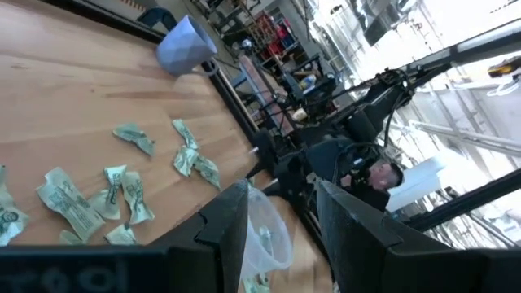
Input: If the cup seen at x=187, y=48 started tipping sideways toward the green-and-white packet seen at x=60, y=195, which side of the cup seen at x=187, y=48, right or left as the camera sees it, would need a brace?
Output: left
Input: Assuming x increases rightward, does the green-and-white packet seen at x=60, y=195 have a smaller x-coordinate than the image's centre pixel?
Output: yes
